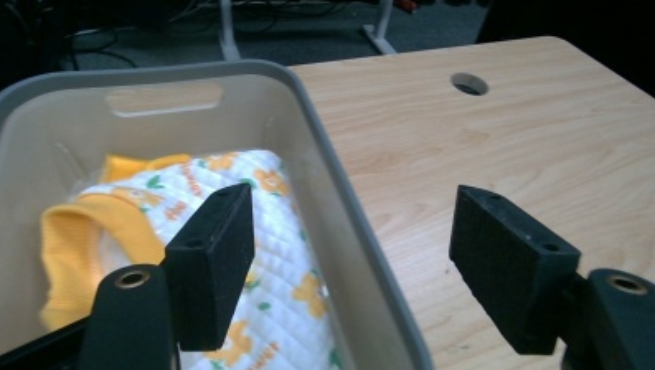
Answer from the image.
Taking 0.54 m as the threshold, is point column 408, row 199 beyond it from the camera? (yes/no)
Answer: no
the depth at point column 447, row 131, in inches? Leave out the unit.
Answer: 15.6
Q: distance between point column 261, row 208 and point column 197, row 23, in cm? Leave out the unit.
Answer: 171.3
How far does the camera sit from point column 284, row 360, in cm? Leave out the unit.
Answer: 19.0
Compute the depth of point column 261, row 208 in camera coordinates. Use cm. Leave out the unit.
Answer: 24.3
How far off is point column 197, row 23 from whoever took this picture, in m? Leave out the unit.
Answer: 1.665
